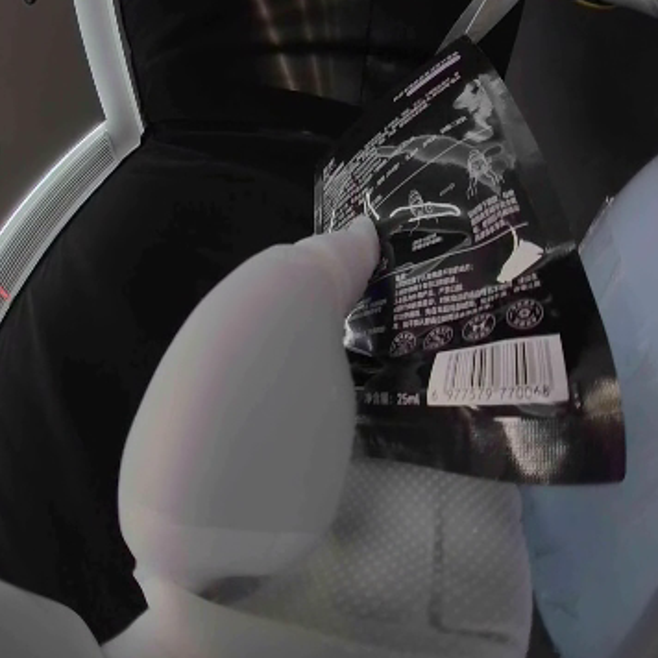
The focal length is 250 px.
Operator: What's the range from the camera to the surface at (189,130) in cm? No need to be exact.
Robot: ~99 cm
Operator: Kindly provide the distance between the surface at (304,137) and the surface at (359,43). In cm, please. No need to be exact.
Robot: ~41 cm
Operator: Camera-to-surface at (304,137) range in cm? No need to be exact.
Robot: ~98 cm
Operator: Does the camera see the surface at (300,97) from a shorter distance than the surface at (359,43)?
Robot: No
